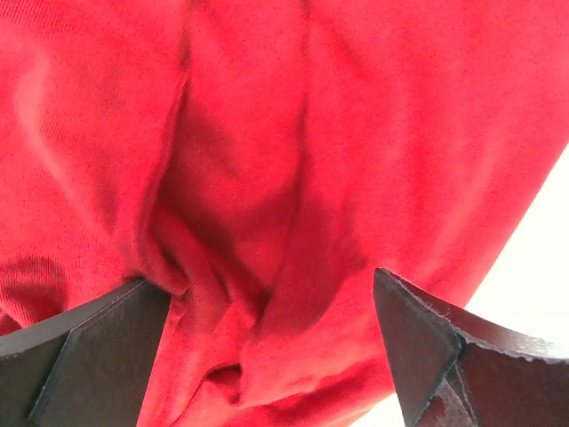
**Question:** Is it the case that point column 291, row 272 is closer to the camera than point column 116, row 180? Return JSON.
**Answer:** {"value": false}

**Question:** Which is farther away in this picture, point column 343, row 317 or point column 164, row 134? Return JSON.
**Answer:** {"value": "point column 343, row 317"}

**Question:** Work out which of point column 379, row 277 and point column 223, row 373 is closer to the camera. Return JSON.
**Answer:** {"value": "point column 379, row 277"}

**Question:** What's the depth of point column 331, row 112 in this frame? Answer in centimeters. Return JSON.
**Answer:** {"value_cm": 12.8}

**Question:** Next, the distance between point column 164, row 134 and point column 116, row 180. Answer in centimeters. Return JSON.
**Answer:** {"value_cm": 2.2}

